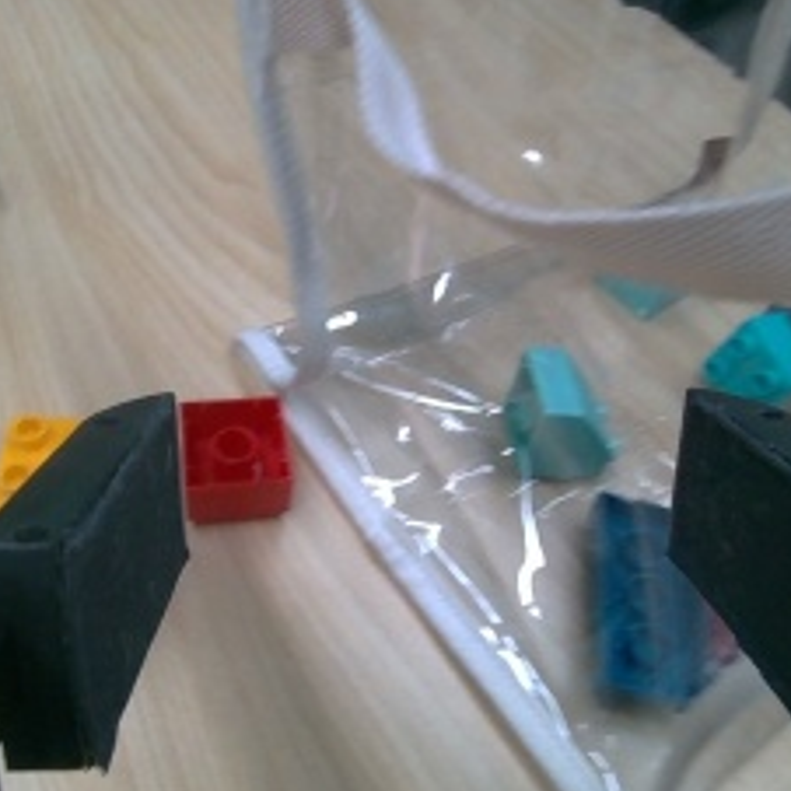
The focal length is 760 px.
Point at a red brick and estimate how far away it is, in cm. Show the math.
Position in the image: (232, 456)
Edge pixels: (232, 401), (242, 519)
Size in pixels = √((242 - 232)² + (519 - 401)²) = 118 px
Physical size ≈ 3.6 cm
Depth = focal length × physical size / size in pixels = 760 × 3.6 / 118 = 23.2 cm
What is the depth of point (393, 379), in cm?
27.8
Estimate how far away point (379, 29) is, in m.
0.178
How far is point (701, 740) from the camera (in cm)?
15.4
